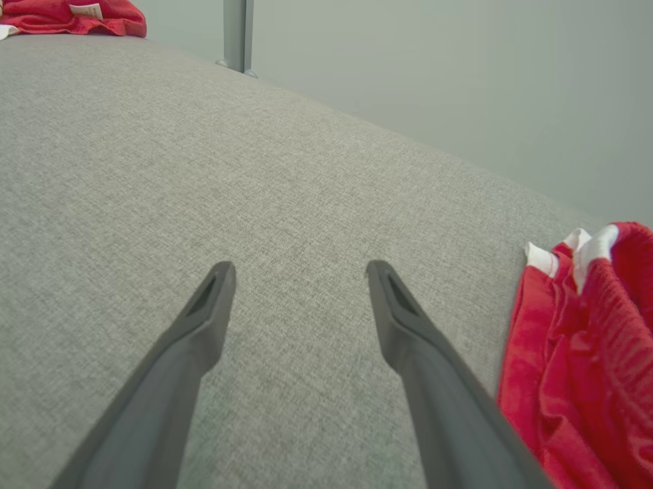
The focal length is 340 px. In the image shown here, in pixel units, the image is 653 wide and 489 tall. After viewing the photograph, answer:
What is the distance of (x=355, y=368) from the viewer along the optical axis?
12.2 cm

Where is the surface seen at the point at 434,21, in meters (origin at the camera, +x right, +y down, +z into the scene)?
(0.153, -0.315, 0.483)

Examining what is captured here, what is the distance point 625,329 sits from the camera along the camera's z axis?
0.356 feet

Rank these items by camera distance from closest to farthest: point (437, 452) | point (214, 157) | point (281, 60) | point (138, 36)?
point (437, 452)
point (214, 157)
point (138, 36)
point (281, 60)

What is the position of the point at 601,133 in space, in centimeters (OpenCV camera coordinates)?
(35.1, -14.2, 45.5)

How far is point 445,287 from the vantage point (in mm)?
159

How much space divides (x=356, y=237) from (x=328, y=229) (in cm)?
1.4

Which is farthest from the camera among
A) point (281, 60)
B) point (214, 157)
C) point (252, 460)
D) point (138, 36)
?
point (281, 60)

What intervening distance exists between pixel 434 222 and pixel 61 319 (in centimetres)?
17.9

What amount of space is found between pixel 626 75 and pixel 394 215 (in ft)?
1.391

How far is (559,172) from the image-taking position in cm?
50.3

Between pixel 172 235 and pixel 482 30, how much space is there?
506 mm

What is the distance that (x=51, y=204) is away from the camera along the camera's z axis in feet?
0.459

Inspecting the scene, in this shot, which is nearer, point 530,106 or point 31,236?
point 31,236

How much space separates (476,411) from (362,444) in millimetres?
55

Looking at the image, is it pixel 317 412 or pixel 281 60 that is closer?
pixel 317 412

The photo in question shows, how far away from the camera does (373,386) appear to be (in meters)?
0.119

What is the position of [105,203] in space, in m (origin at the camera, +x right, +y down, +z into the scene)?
(-0.104, -0.019, 0.147)

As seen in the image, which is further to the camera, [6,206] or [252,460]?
[6,206]

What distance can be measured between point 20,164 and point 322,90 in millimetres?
549

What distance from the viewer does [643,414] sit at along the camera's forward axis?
0.299 feet

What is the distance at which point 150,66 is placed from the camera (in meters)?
0.277

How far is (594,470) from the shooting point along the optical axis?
97 mm
